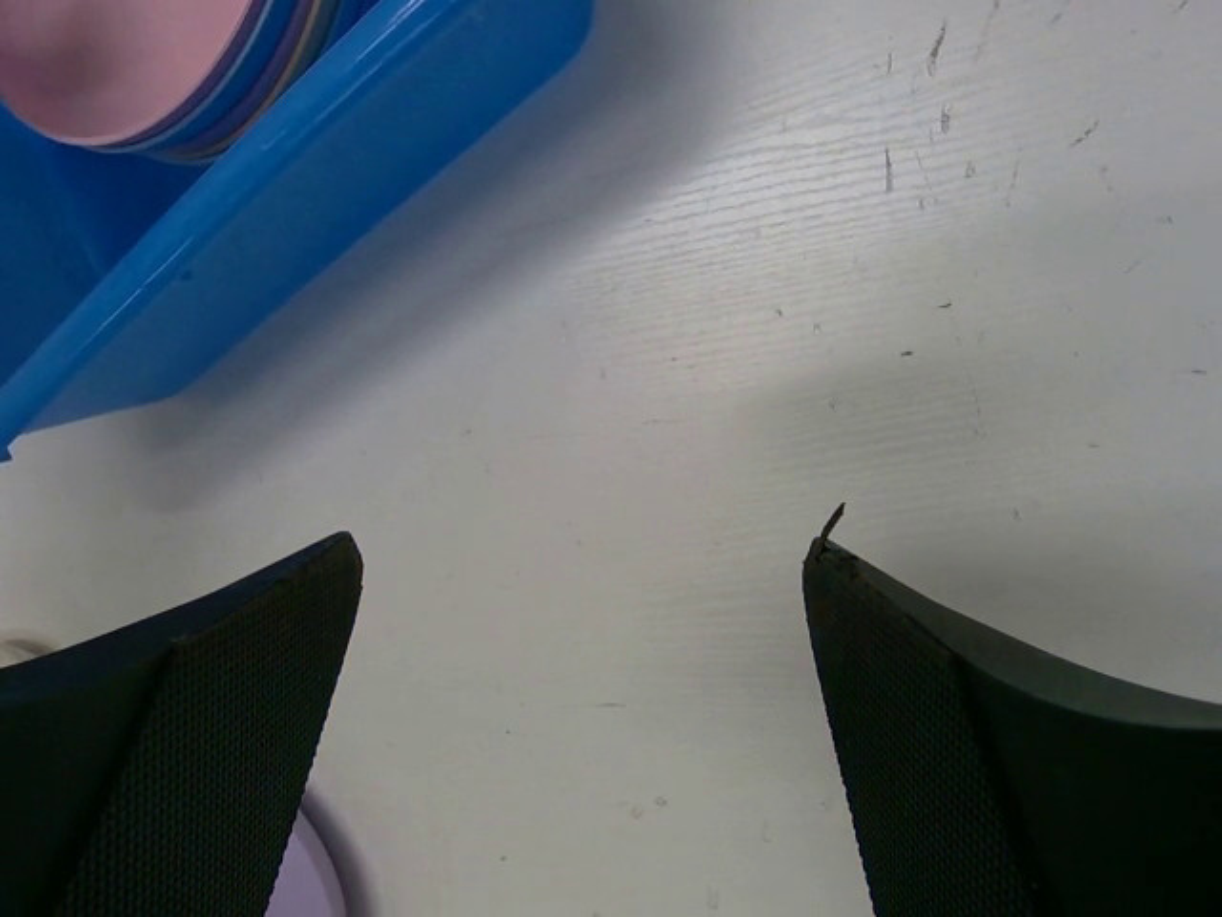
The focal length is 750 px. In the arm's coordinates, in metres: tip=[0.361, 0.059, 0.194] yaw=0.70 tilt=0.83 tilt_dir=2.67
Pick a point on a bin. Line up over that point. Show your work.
Bin: pixel (289, 213)
Spot straight below the gripper: (762, 455)
Error right in the picture: about -0.165 m
Error up in the picture: about 0.093 m
Picture right, in the arm's axes = (cos(yaw), sin(yaw)) = (cos(0.70), sin(0.70)) = (0.765, 0.644)
Picture up, in the arm's axes = (-sin(yaw), cos(yaw)) = (-0.644, 0.765)
Move = error right * picture right + error up * picture up = -0.165 * (0.765, 0.644) + 0.093 * (-0.644, 0.765) = (-0.186, -0.035) m
New position = tip + move = (0.361, 0.059) + (-0.186, -0.035) = (0.175, 0.024) m
Length of the move = sqrt((-0.186)^2 + (-0.035)^2) = 0.189 m
Already lined up (within 0.02 m)? 0.189 >= 0.02, so no
